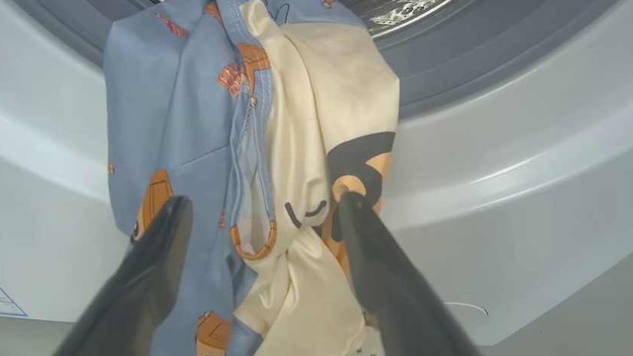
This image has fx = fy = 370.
Range to the point at x=523, y=284, in millimetres?
344 millimetres.

Is the point at x=450, y=276 more remote from the camera than the point at x=36, y=45? Answer yes or no.
Yes.

Say whether the point at x=542, y=234 sits closer to the lens than the point at x=604, y=47 does. Answer yes or no.
No.

Now find how far the point at x=450, y=276 is from the point at x=195, y=315. Give it in millimetres.
208 millimetres.

Tell me the distance from the viewpoint to the point at x=369, y=68. Give it in millimetres.
190 millimetres.

